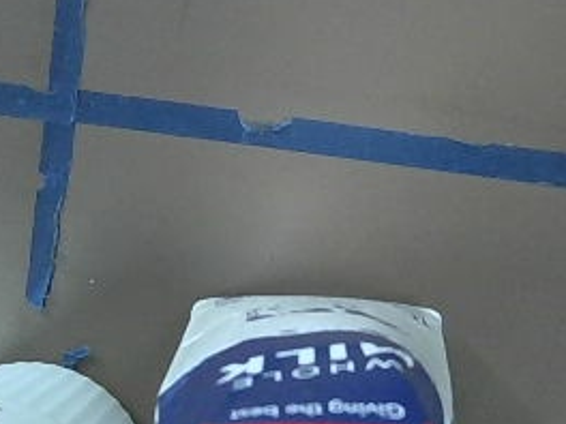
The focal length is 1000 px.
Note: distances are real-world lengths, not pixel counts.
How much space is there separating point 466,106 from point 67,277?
130 millimetres

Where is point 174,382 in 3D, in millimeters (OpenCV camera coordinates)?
(-24, 38, 218)

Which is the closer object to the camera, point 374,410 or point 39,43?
point 374,410

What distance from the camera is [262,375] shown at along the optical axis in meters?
0.195

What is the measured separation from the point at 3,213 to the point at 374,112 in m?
0.117

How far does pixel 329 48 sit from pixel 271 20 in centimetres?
1.9

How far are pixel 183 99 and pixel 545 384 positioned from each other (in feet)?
0.454

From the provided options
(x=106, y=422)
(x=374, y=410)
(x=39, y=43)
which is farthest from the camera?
(x=39, y=43)

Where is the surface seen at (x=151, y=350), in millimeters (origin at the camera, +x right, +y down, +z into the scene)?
(-41, 43, 306)

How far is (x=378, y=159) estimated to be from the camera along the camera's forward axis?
11.81 inches

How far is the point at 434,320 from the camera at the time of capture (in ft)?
0.984

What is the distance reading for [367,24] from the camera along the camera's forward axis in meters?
0.299

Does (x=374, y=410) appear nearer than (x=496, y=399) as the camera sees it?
Yes

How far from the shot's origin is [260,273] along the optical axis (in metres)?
0.303

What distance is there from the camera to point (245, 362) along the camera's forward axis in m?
0.202

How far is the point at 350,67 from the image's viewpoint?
0.300m

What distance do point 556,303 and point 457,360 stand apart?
0.110 ft

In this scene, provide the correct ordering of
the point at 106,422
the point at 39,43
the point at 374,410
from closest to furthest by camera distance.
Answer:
the point at 374,410, the point at 106,422, the point at 39,43

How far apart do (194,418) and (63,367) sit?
0.442 ft

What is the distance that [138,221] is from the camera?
305 millimetres

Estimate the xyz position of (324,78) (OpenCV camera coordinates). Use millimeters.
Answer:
(12, -39, 300)

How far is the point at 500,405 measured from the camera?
0.990 ft
